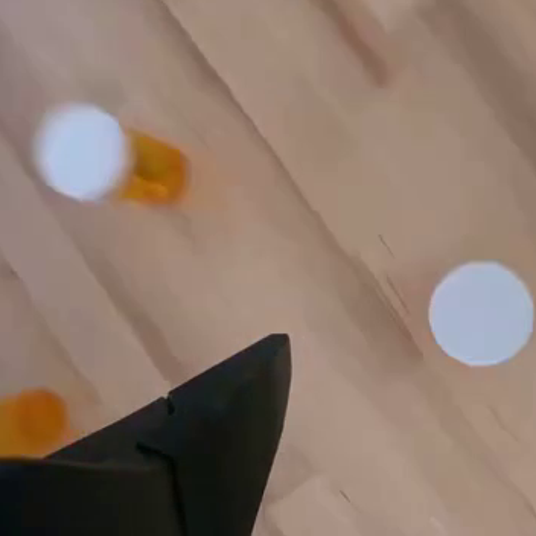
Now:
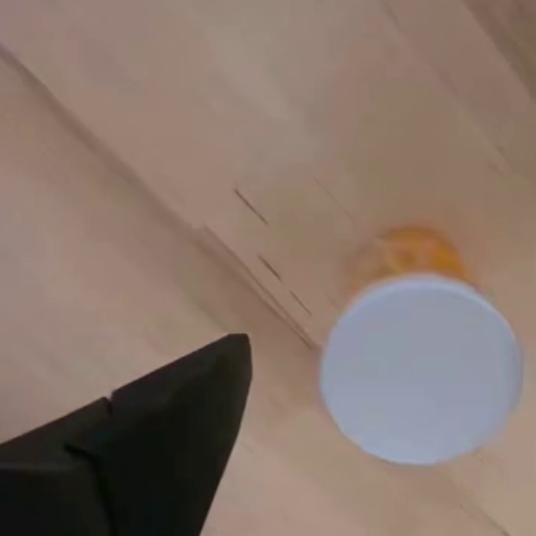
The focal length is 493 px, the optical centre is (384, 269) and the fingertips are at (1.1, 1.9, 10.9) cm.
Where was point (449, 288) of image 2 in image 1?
[498, 269]
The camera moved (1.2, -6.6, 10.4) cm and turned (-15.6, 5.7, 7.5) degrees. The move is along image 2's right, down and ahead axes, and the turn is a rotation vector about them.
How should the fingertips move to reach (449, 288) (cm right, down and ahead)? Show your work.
Match in image 1: (498, 269)
Lens distortion: small
Corrected for the turn = (498, 269) rotated by (15.6, -5.7, -7.5) degrees = (441, 121)
Parallax in y = 121 - 288 = -167 px
Pixels from centre = 121 - 269 = -148 px
Depth = (focal length * move down - pixels from centre * move ahead) / parallax = (493 * (-6.6) - (-148) * 10.4) / (-167) = (-3253.8 - (-1539.2)) / (-167) = -1714.6 / (-167) = 10.3 cm
Right of the camera = (x - centre x) * depth / focal length = (449 - 384) * 10.3 / 493 = 1.4 cm
Down from the camera = (y - centre y) * depth / focal length = (288 - 269) * 10.3 / 493 = 0.4 cm
Offset = (right, down, depth) - fingertips = (1.4, 0.4, 10.3) - (1.1, 1.9, 10.9) = (0.3, -1.5, -0.6) cm
Between the fingers? maybe
